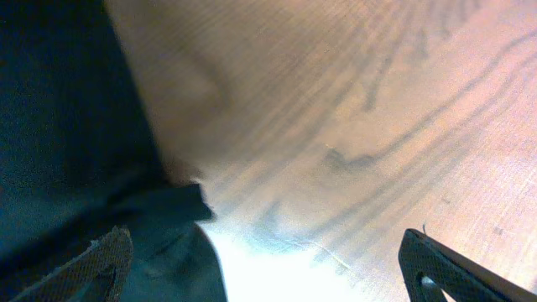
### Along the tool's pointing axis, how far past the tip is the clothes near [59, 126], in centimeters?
roughly 6.3 centimetres

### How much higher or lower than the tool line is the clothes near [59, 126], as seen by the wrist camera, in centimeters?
up 2.3 centimetres

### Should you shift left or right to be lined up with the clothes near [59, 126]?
left

